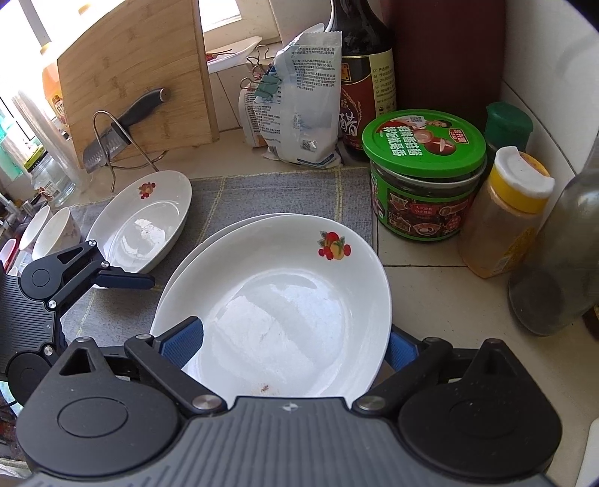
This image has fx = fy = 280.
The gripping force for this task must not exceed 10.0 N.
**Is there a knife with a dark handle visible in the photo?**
Yes, a knife with a dark handle is visible.

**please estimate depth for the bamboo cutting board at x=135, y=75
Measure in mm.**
277 mm

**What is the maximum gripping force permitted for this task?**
10.0 N

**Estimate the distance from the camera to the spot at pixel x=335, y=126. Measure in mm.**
257 mm

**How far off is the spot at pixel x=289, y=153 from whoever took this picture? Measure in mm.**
304 mm

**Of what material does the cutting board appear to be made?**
Wood or bamboo

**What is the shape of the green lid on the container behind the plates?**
The green lid is round.

